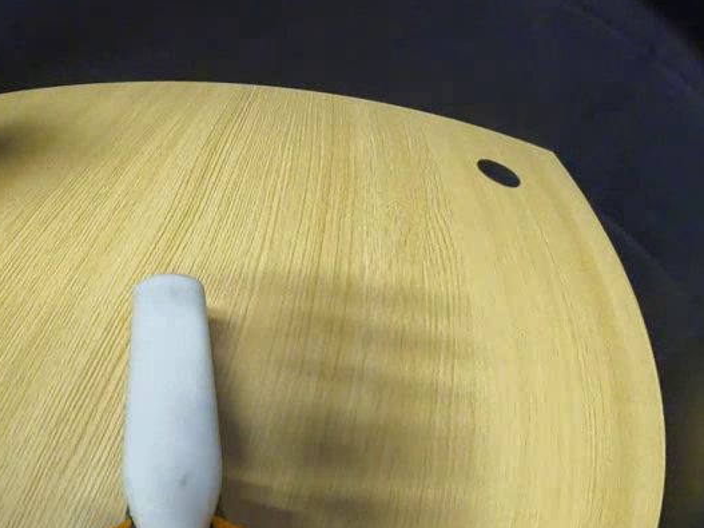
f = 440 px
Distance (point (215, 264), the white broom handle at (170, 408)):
149 mm
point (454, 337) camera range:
268 mm
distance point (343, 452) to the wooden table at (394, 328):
91 mm
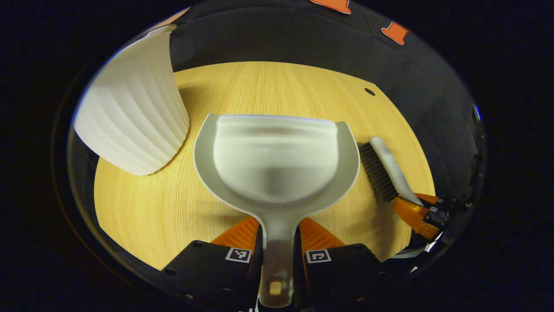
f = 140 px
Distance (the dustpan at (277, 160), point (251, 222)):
100 mm
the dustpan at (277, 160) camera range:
187 mm
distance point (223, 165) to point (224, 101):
181 mm
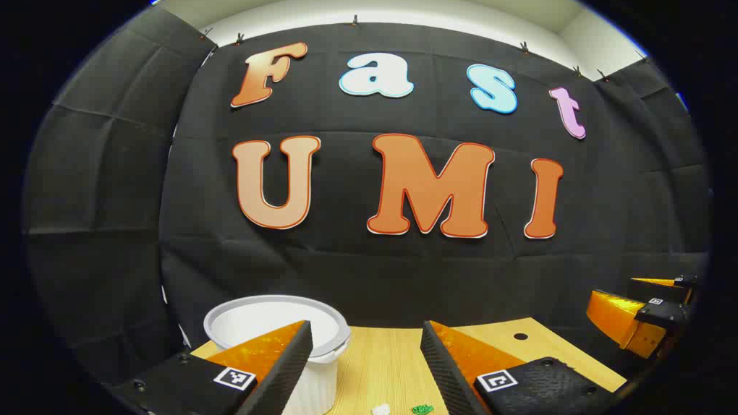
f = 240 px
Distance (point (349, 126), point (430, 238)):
435 mm
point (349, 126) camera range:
643 mm
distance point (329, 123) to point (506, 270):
743 mm
